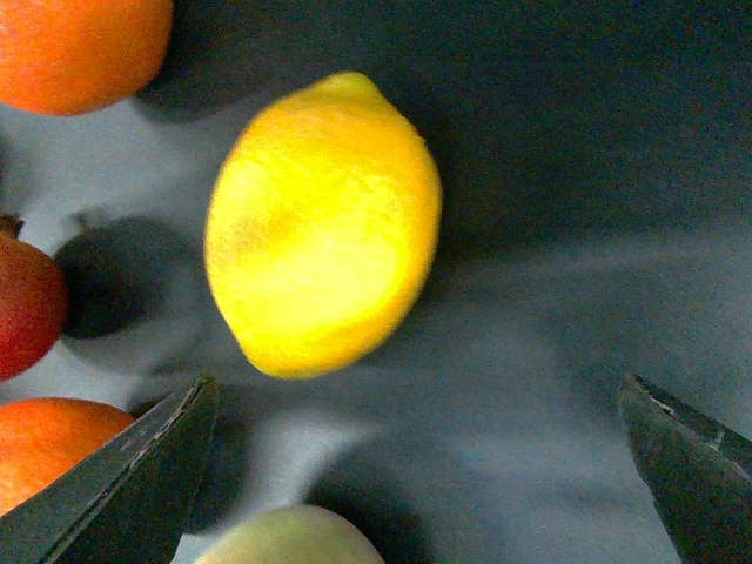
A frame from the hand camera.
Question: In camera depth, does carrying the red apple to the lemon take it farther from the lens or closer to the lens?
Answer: Closer.

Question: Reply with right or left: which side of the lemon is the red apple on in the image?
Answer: Left.

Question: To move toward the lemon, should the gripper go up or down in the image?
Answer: Up.

